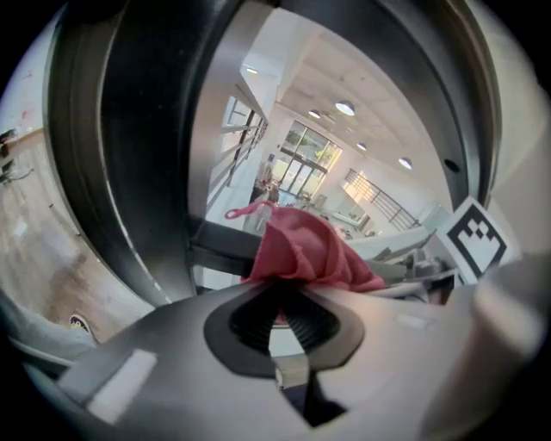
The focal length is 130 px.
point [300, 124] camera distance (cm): 588.9
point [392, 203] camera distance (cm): 434.8
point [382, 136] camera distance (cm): 433.5
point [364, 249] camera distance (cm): 248.7
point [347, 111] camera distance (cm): 236.1
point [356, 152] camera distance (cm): 652.3
